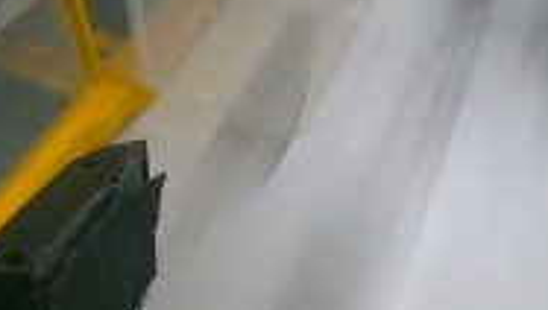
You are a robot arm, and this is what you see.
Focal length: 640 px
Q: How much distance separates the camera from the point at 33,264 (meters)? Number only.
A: 0.067
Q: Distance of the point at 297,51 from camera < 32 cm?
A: Yes.
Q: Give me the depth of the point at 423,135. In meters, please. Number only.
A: 0.282
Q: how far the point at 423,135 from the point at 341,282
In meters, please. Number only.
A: 0.083
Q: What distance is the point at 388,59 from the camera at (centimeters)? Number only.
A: 31.3
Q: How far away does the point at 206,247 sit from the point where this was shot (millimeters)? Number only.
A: 247
